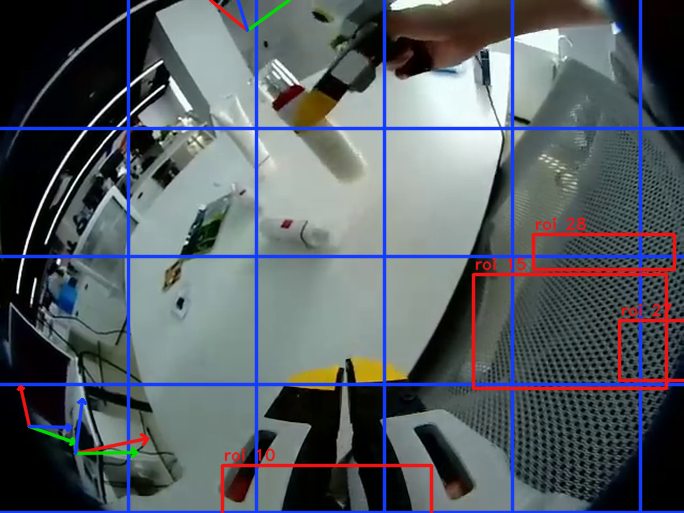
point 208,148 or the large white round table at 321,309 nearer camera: the large white round table at 321,309
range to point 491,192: 25.3 cm
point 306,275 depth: 26.7 cm
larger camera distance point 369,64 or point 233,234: point 233,234
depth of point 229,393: 21.0 cm
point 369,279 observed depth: 23.9 cm
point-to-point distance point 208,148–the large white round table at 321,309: 101.5 cm
